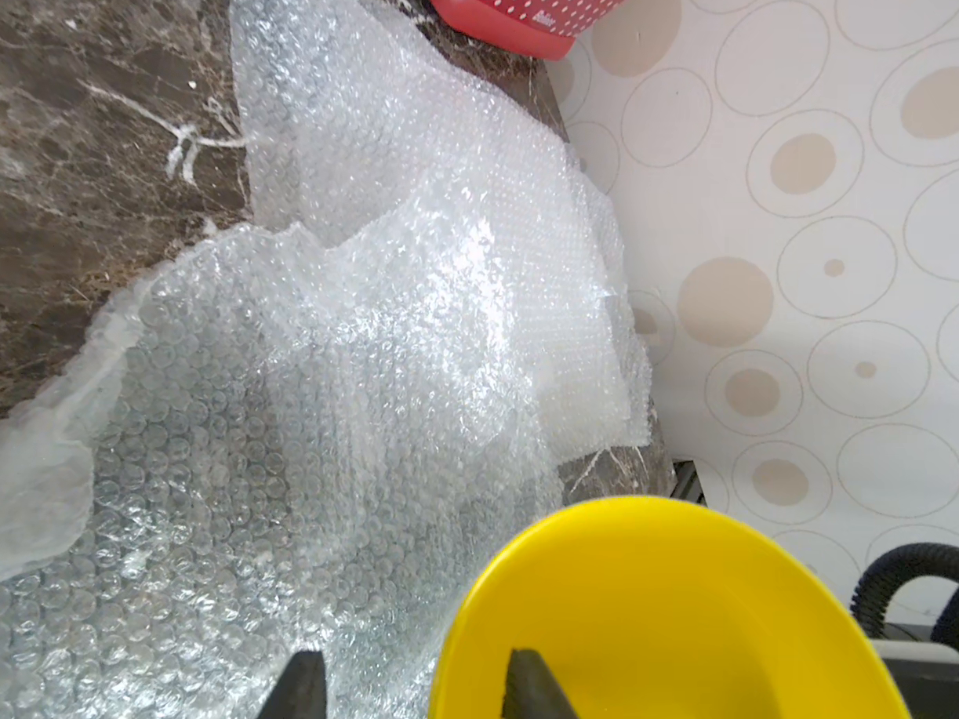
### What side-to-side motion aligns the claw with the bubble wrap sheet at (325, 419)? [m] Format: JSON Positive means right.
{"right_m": -0.048}

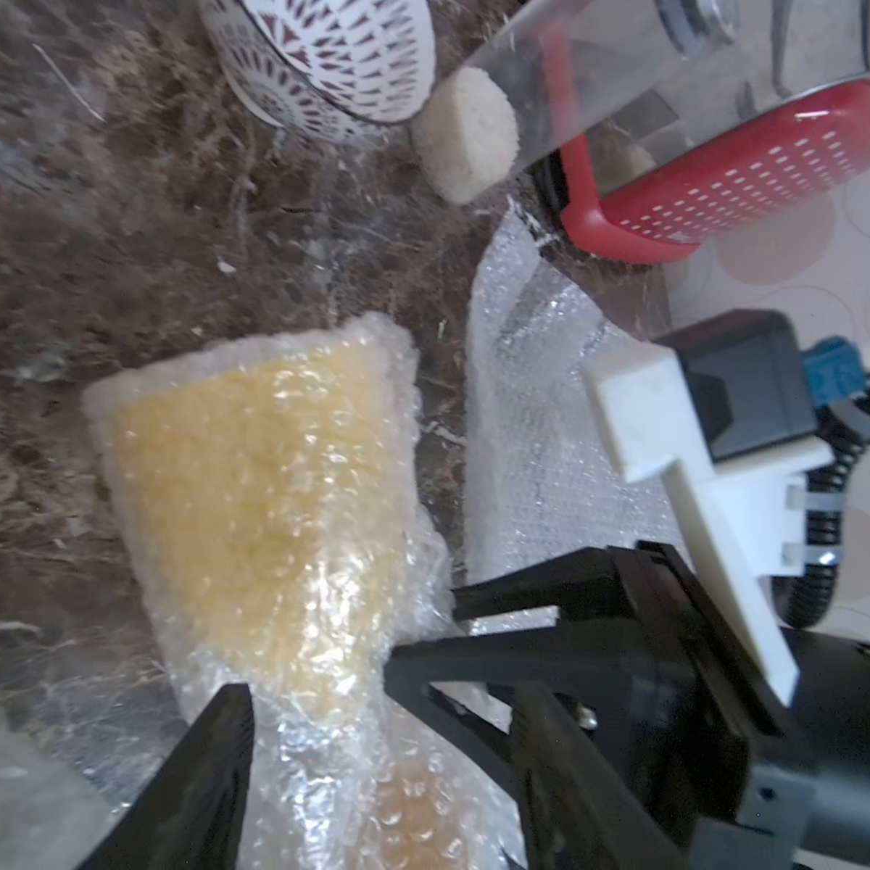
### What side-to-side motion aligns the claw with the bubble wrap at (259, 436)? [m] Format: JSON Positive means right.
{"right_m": -0.035}

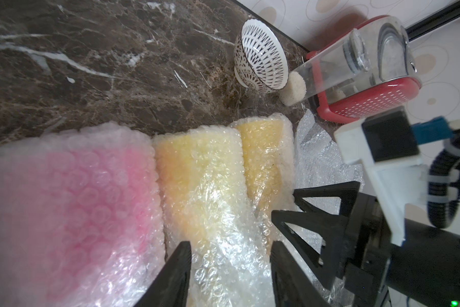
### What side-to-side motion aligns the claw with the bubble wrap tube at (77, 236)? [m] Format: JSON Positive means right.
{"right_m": -0.084}

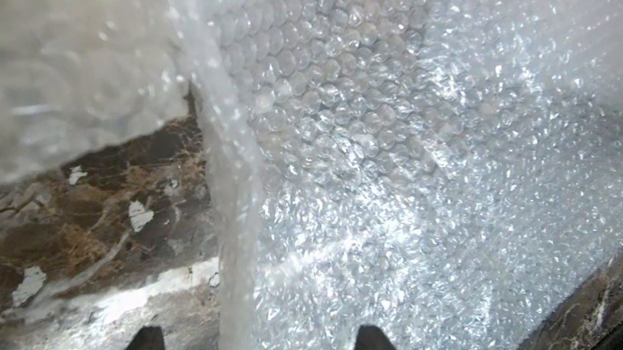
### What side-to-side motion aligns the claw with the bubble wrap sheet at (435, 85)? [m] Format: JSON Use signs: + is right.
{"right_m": 0.092}

